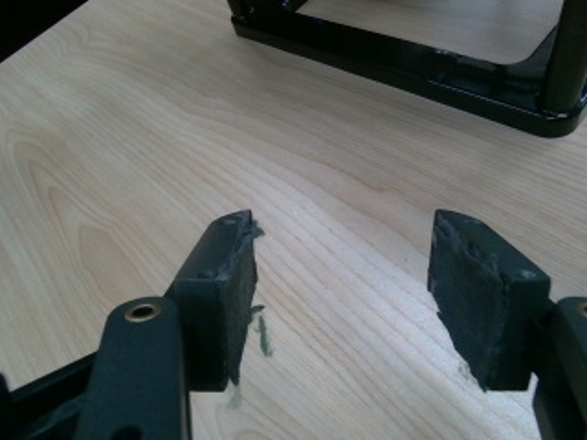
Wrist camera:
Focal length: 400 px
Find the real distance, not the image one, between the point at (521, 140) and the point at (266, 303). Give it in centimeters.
15.3 centimeters
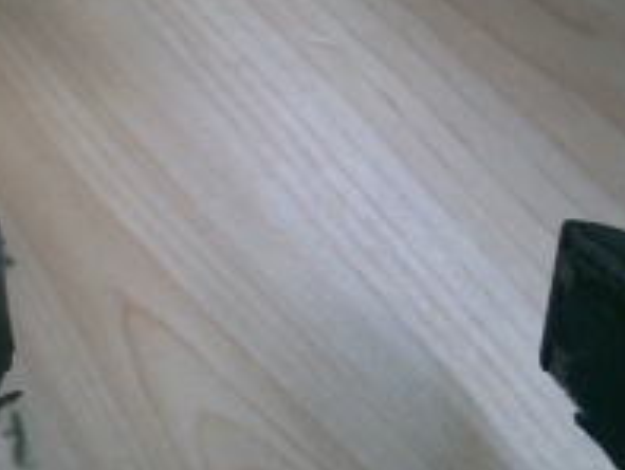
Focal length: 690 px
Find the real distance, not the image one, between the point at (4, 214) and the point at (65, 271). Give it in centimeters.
2.4 centimeters
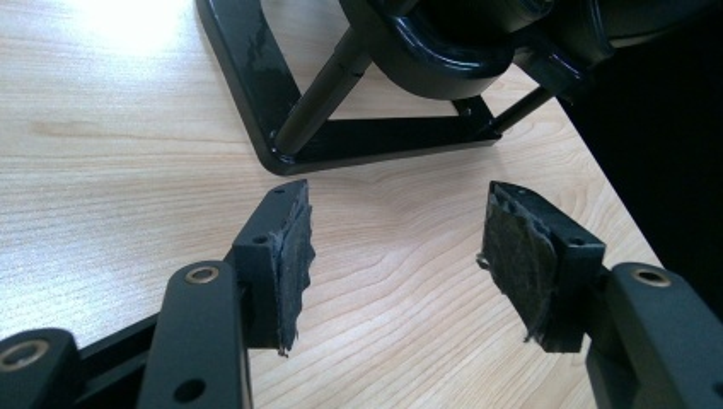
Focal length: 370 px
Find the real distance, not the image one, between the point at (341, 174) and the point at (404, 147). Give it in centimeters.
6.2 centimeters
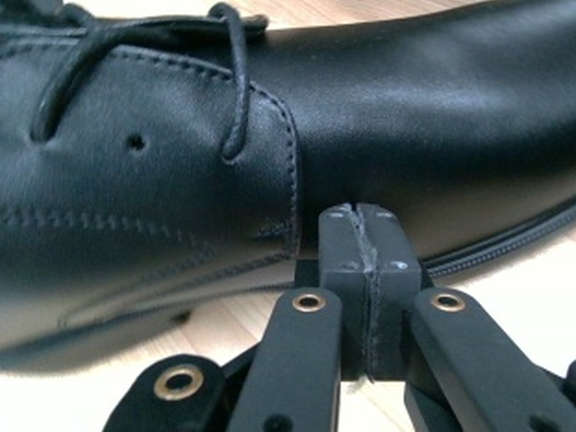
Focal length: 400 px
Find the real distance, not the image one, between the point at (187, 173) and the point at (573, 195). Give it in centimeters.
10.9 centimeters
